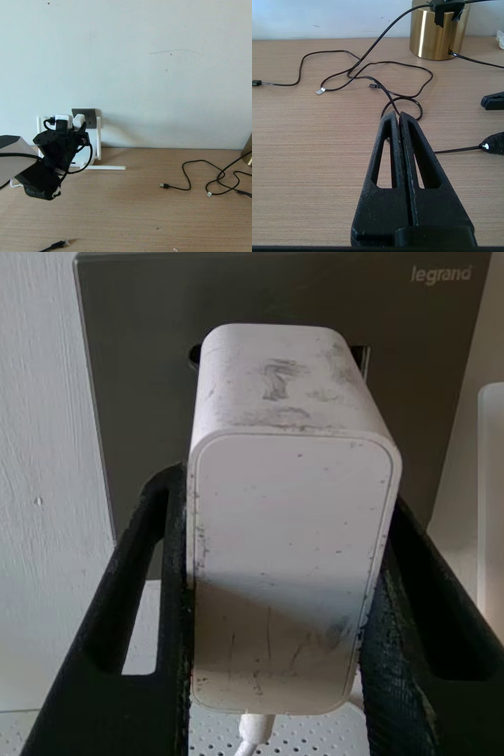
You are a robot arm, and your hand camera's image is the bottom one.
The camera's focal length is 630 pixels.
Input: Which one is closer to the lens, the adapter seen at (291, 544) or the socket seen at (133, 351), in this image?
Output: adapter
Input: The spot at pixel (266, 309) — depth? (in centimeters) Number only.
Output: 14
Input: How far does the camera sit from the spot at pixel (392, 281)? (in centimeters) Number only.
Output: 14
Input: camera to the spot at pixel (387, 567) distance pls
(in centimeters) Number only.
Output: 10
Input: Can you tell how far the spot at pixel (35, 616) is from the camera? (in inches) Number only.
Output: 8
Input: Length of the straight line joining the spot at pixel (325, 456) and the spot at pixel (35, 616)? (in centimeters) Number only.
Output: 14
